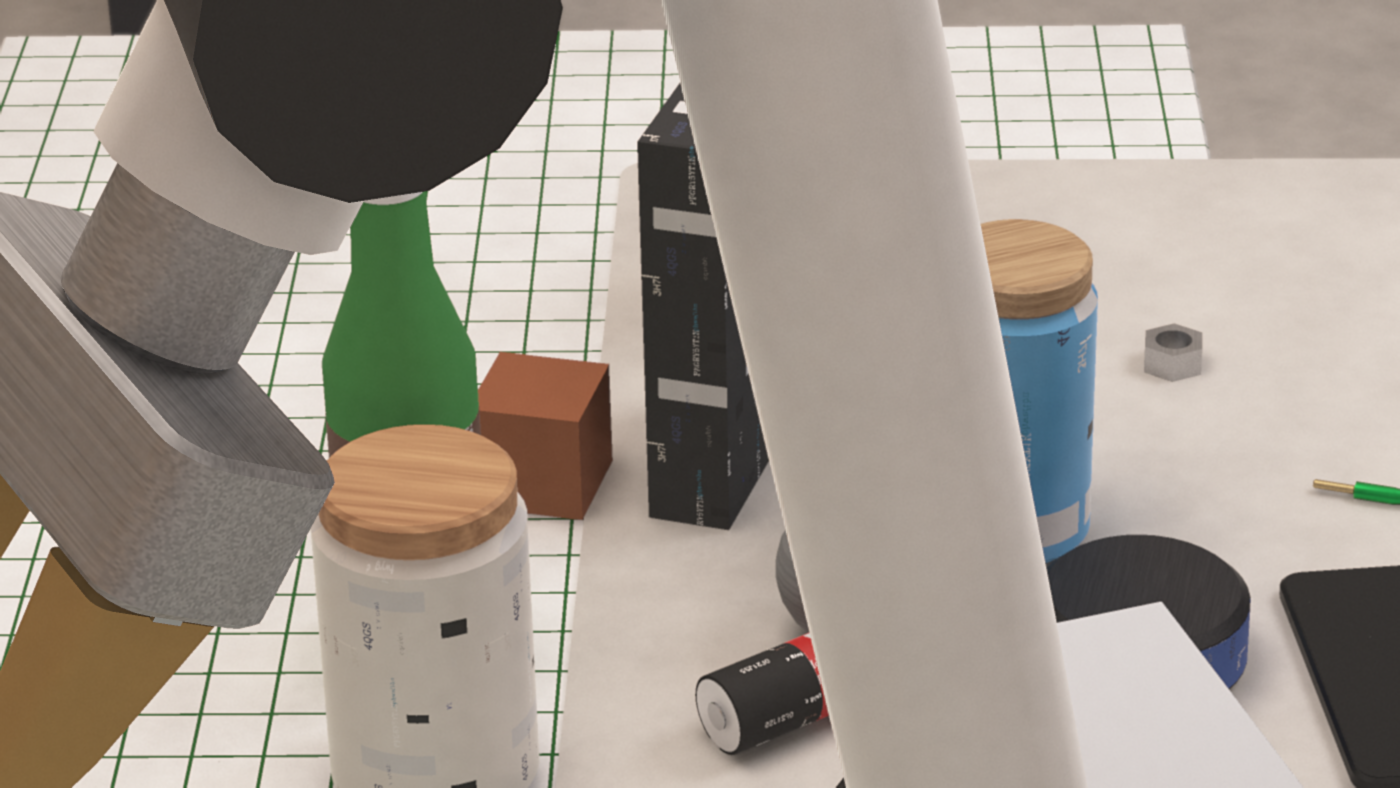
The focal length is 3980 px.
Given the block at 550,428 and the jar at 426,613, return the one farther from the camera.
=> The block
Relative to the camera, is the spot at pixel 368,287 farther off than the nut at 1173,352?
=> No
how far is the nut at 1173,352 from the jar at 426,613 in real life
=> 46 centimetres
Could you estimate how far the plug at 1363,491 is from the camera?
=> 169 centimetres
